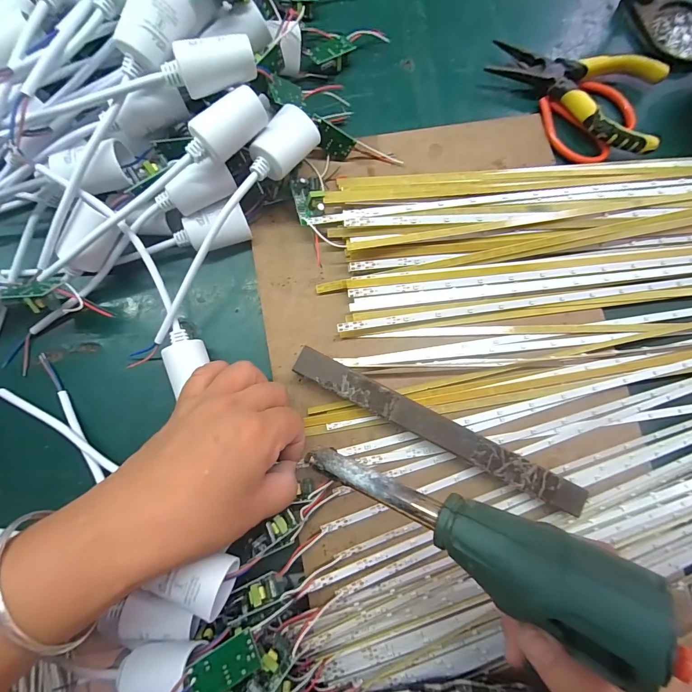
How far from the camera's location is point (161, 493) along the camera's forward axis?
0.166 meters

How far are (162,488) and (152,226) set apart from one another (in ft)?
0.590

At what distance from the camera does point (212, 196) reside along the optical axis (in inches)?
9.68

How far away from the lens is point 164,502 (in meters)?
0.164

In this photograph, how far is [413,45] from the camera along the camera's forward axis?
1.043 feet

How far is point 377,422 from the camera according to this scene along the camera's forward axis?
26.0 cm

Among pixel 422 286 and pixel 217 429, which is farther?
pixel 422 286

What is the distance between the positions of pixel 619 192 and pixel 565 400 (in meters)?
0.169

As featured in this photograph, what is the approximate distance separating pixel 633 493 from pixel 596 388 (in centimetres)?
7.6

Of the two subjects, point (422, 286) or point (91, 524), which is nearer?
point (91, 524)

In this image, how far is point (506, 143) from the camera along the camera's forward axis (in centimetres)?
30.5

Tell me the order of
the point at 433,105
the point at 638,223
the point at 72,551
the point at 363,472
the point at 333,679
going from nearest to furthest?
the point at 72,551 → the point at 363,472 → the point at 333,679 → the point at 638,223 → the point at 433,105

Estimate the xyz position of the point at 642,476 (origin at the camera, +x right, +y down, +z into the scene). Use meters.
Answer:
(0.216, 0.095, 0.260)

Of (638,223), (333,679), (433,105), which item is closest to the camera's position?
(333,679)

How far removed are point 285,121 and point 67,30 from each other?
0.421 ft

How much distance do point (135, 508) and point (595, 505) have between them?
28.5 centimetres

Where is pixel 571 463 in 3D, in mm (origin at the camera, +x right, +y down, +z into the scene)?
(166, 86, 263)

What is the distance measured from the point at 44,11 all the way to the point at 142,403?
0.244m

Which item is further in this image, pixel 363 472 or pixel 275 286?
pixel 275 286

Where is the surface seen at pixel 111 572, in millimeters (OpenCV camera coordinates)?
(-98, 95, 149)

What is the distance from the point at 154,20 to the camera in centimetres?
19.9

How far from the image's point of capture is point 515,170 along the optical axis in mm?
297

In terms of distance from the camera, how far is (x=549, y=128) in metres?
0.306
